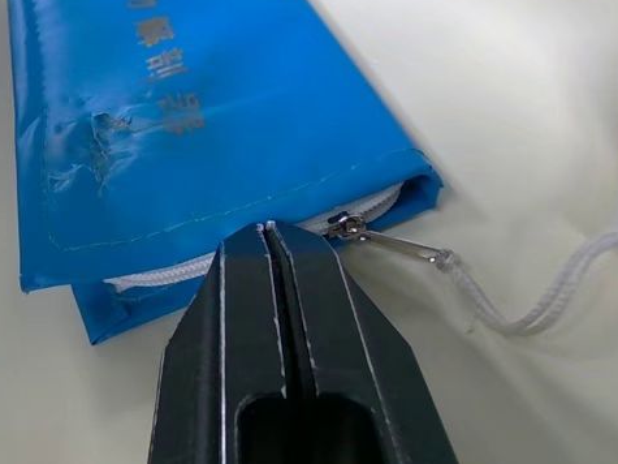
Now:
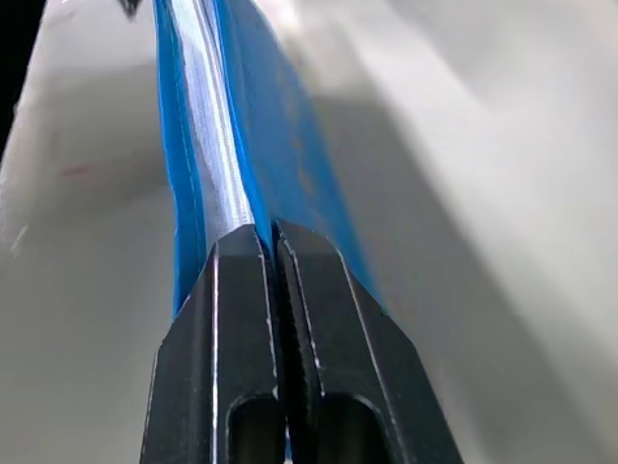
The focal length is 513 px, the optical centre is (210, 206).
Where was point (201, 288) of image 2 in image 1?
on the gripper
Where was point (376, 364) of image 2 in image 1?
on the gripper
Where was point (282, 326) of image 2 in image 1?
on the gripper
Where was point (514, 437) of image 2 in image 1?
[469, 216]
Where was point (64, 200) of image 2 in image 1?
out of view
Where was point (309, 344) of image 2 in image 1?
on the gripper
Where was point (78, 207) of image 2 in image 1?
out of view
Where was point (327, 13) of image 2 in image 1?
out of view
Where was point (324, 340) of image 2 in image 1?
on the gripper
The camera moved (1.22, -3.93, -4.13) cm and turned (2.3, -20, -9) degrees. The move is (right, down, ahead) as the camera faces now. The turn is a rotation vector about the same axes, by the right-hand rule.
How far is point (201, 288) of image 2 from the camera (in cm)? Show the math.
In image 1: it moves with the camera, so can't triangulate
Depth ≈ 7.1 cm
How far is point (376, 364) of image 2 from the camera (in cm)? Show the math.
In image 1: it moves with the camera, so can't triangulate
Depth ≈ 6.1 cm
